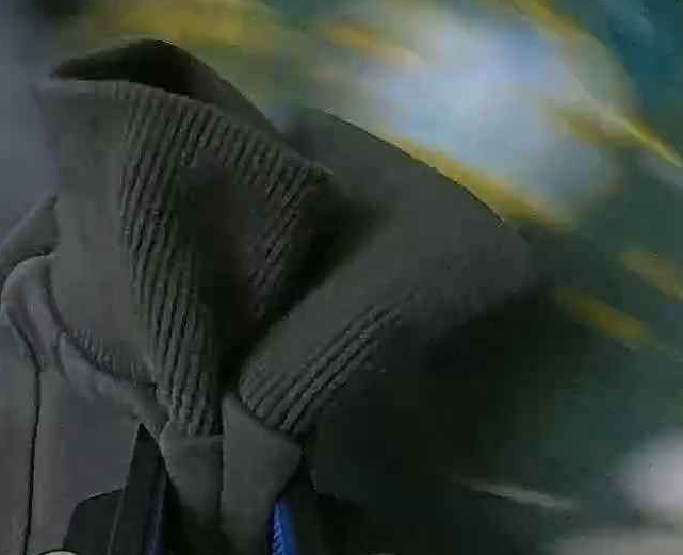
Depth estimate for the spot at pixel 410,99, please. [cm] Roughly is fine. 19 cm
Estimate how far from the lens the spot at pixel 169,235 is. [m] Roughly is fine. 0.10 m
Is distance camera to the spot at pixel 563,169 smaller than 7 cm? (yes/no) No
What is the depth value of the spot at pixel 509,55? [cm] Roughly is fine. 17 cm
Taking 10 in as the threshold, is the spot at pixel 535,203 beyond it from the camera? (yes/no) No
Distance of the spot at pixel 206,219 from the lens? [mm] 102 mm
